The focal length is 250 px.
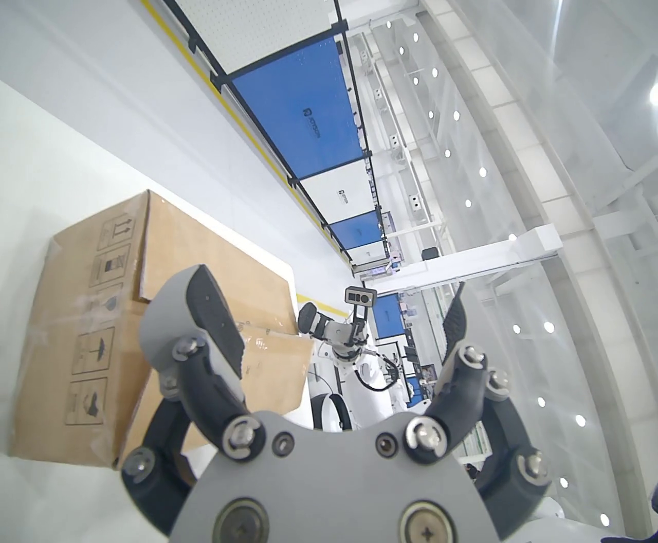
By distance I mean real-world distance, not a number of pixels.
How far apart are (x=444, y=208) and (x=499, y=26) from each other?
3719mm

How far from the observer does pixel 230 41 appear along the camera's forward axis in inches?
67.32

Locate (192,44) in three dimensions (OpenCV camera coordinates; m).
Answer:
(-1.047, -1.653, 1.663)

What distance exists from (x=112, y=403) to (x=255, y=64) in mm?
2530

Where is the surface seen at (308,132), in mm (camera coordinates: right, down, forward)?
(-293, -1513, 2635)

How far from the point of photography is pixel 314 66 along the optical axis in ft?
6.597

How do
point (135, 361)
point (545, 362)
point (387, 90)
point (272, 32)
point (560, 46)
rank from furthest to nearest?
point (387, 90) → point (545, 362) → point (560, 46) → point (272, 32) → point (135, 361)

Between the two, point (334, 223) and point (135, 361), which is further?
point (334, 223)

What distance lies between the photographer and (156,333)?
0.268 ft

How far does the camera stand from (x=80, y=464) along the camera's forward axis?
6.02 inches

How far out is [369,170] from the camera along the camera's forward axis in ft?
11.166

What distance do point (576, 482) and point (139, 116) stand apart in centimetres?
846.5

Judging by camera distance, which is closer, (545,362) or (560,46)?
(560,46)

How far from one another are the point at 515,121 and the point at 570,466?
706.4 cm

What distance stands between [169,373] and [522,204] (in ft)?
19.401

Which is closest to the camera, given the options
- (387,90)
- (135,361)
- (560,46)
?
(135,361)

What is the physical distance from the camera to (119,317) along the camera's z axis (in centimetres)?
18.7

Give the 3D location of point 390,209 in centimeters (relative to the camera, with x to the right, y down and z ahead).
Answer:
(142.2, -160.9, 637.0)

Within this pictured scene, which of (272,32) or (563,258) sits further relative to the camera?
(563,258)

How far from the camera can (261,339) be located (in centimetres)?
33.1

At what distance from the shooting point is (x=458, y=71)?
518.9cm

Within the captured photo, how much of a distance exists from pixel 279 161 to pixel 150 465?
11.162 ft

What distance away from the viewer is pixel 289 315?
1.494ft
